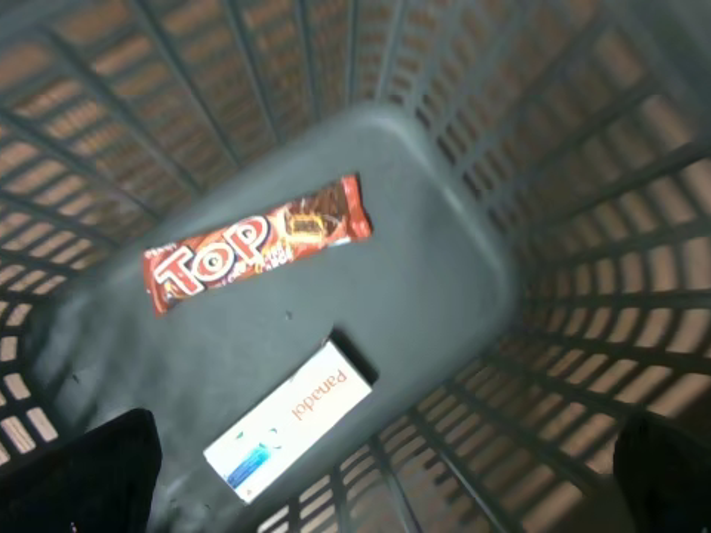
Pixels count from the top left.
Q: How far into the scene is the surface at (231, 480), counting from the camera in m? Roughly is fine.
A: 0.36 m.
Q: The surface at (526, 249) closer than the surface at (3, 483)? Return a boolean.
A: False
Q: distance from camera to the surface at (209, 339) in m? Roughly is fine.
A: 0.38 m.
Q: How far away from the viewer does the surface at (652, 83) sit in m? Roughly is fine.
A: 0.20 m.
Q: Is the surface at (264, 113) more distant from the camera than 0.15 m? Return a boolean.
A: True
